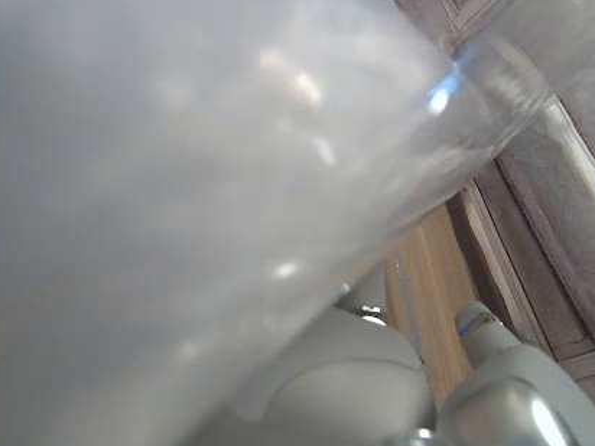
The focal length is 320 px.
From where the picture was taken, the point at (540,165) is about 17.5 in away.
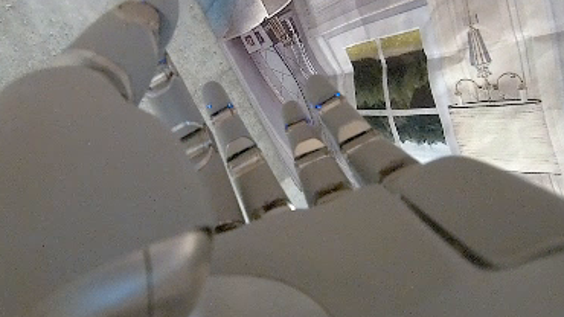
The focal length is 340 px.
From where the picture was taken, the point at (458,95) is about 22.2 in away.
